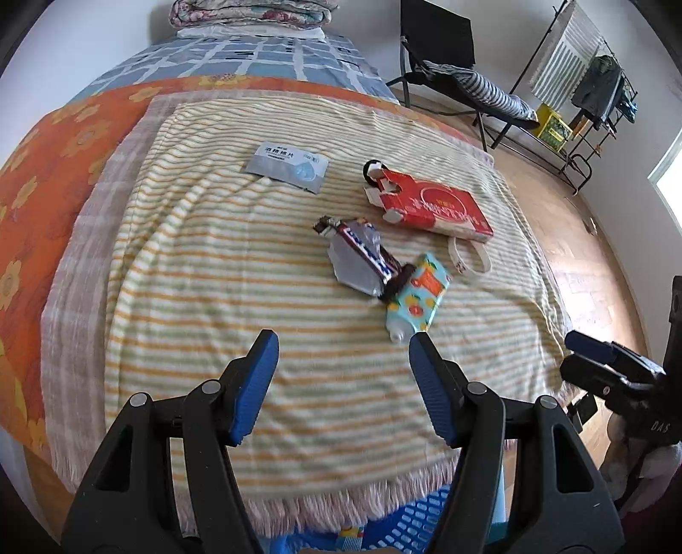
what is distance of the spot at pixel (284, 291) to the camera
(Unit: metres) Answer in JSON.
Answer:
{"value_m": 0.19}
Give the depth of the spot at pixel (359, 391) relative to the camera. (Unit: metres) Answer in JSON.
Answer:
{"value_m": 0.17}
Please report the distance between the lens and the spot at pixel (143, 285). (Unit: metres) Answer in JSON.
Answer:
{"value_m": 0.15}
For my depth test, please say which of the spot at pixel (396, 487) and the spot at pixel (419, 258) is the farther object. Answer in JSON.
Answer:
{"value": "spot at pixel (419, 258)"}
0.082 m: is the spot at pixel (416, 485) farther than that from the camera? Answer in JSON.
Answer:
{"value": true}
